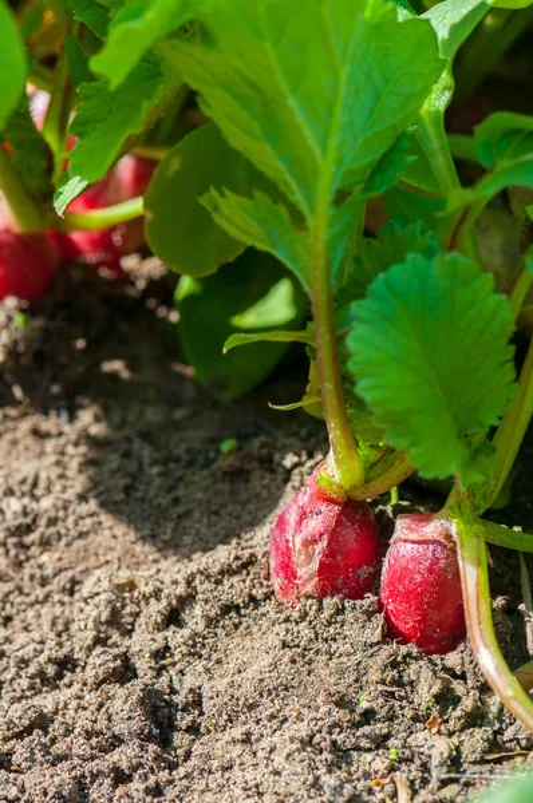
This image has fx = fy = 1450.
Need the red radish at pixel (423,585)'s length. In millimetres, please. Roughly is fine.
35 millimeters
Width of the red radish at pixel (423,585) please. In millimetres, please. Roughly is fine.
20 millimeters
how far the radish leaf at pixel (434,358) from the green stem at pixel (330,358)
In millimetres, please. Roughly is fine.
28 millimeters
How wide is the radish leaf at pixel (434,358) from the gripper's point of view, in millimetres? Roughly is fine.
36 millimeters
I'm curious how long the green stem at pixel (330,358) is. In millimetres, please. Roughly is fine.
72 millimeters
